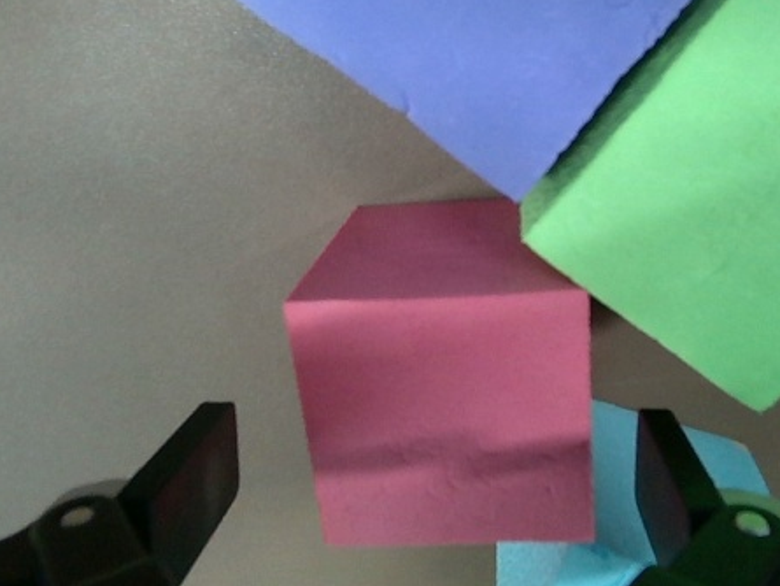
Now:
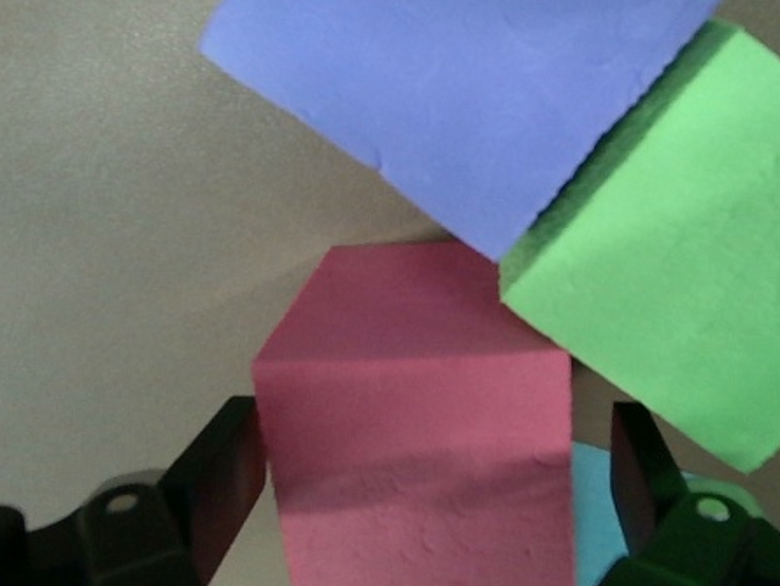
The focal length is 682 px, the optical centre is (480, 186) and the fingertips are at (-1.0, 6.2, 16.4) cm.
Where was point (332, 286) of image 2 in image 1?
[359, 239]
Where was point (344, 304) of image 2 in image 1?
[371, 253]
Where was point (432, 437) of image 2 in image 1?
[456, 375]
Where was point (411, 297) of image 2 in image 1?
[435, 247]
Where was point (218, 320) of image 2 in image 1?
[248, 278]
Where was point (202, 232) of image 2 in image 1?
[233, 192]
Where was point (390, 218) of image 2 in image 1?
[414, 178]
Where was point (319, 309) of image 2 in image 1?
[347, 258]
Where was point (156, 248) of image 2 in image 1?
[190, 208]
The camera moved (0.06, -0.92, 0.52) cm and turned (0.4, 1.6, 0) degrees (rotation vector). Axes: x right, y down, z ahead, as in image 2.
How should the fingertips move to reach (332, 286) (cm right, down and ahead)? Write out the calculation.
In image 1: (359, 239)
Lens distortion: small
Without the rotation = (359, 239) rotated by (-0.4, -1.6, 0) degrees = (339, 244)
Disparity in y = 244 - 286 = -42 px
Pixels from centre = 244 - 186 = 58 px
Depth = (focal length * move down - pixels from centre * move ahead) / disparity = (682 * (-0.92) - 58 * 0.52) / (-42) = (-627.44 - 30.16) / (-42) = -657.6 / (-42) = 15.7 cm
Right of the camera = (x - centre x) * depth / focal length = (332 - 480) * 15.7 / 682 = -3.4 cm
Down from the camera = (y - centre y) * depth / focal length = (286 - 186) * 15.7 / 682 = 2.3 cm
From the fingertips = (right, down, depth) - fingertips = (-3.4, 2.3, 15.7) - (-1.0, 6.2, 16.4) = (-2.4, -3.9, -0.7) cm
Between the fingers? no
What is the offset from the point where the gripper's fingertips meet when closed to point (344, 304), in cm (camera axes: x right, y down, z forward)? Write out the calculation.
In image 1: (371, 253)
Lens distortion: small
Without the rotation = (371, 253) rotated by (-0.4, -1.6, 0) degrees = (351, 258)
Disparity in y = 258 - 304 = -46 px
Pixels from centre = 258 - 186 = 72 px
Depth = (focal length * move down - pixels from centre * move ahead) / disparity = (682 * (-0.92) - 72 * 0.52) / (-46) = (-627.44 - 37.44) / (-46) = -664.88 / (-46) = 14.5 cm
Right of the camera = (x - centre x) * depth / focal length = (344 - 480) * 14.5 / 682 = -2.9 cm
Down from the camera = (y - centre y) * depth / focal length = (304 - 186) * 14.5 / 682 = 2.5 cm
From the fingertips = (right, down, depth) - fingertips = (-2.9, 2.5, 14.5) - (-1.0, 6.2, 16.4) = (-1.9, -3.7, -1.9) cm
Between the fingers? no
